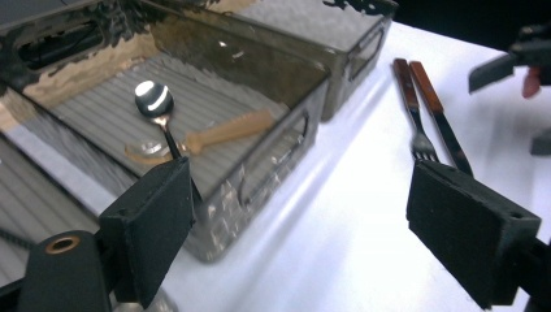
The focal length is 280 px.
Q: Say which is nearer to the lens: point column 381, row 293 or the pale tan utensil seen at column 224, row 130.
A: Point column 381, row 293
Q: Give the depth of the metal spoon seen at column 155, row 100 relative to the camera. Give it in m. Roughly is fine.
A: 0.28 meters
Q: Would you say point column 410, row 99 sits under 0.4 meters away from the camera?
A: Yes
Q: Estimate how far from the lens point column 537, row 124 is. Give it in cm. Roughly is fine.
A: 31 centimeters
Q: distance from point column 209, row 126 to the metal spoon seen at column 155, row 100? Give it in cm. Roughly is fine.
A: 6 centimeters
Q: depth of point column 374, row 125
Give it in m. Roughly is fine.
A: 0.29 meters
